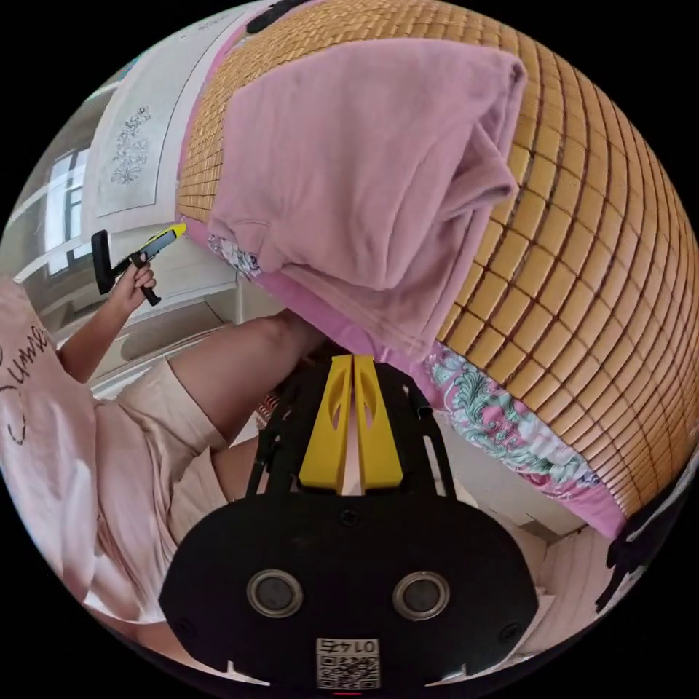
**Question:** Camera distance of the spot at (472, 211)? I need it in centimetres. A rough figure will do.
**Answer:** About 13 centimetres.

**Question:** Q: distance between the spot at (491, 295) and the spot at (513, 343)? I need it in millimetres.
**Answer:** roughly 48 millimetres

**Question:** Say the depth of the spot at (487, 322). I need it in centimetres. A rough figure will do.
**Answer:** Roughly 16 centimetres from the viewpoint.

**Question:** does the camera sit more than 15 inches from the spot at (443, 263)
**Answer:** No.

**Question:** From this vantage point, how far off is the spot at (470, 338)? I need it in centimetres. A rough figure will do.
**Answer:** 18 centimetres or so.

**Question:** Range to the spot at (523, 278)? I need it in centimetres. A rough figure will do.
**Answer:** It's 13 centimetres away.

